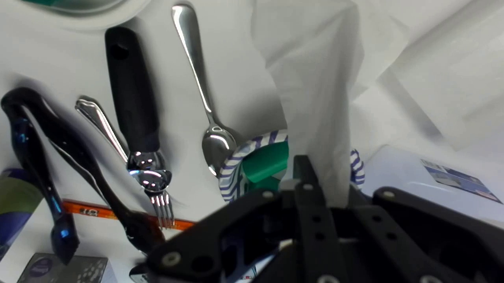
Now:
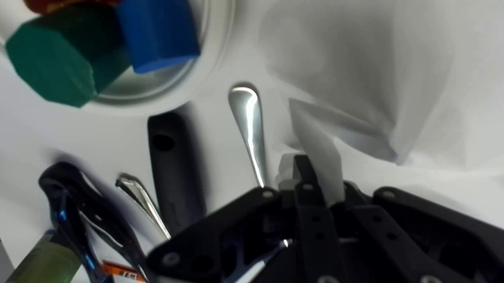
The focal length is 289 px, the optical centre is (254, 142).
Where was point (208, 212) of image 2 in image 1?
[161, 132]
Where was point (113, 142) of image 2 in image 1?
[72, 63]
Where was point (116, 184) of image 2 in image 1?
[76, 107]
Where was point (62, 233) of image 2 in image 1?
[24, 161]
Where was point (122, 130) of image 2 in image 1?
[80, 50]
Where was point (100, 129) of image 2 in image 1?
[60, 50]
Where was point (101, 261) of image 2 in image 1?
[62, 200]
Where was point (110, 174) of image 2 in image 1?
[69, 98]
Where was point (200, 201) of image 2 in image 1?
[155, 117]
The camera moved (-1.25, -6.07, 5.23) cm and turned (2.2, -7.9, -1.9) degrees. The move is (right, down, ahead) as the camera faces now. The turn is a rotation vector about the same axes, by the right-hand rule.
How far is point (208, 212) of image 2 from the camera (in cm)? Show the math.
Match in image 1: (161, 132)
Lens distortion: small
Without the rotation = (161, 132) rotated by (-2.2, 7.9, 1.9) degrees = (204, 141)
Disparity in y = 141 - 212 = -71 px
Pixels from centre = 141 - 142 = -1 px
Depth = (focal length * move down - pixels from centre * move ahead) / disparity = (289 * (-6.07) - (-1) * 5.23) / (-71) = (-1754.23 - (-5.23)) / (-71) = -1749 / (-71) = 24.6 cm
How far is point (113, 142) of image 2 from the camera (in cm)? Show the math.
Match in image 1: (72, 63)
Lens distortion: small
Without the rotation = (72, 63) rotated by (-2.2, 7.9, 1.9) degrees = (127, 75)
Disparity in y = 75 - 142 = -67 px
Pixels from centre = 75 - 142 = -67 px
Depth = (focal length * move down - pixels from centre * move ahead) / disparity = (289 * (-6.07) - (-67) * 5.23) / (-67) = (-1754.23 - (-350.41)) / (-67) = -1403.82 / (-67) = 21.0 cm
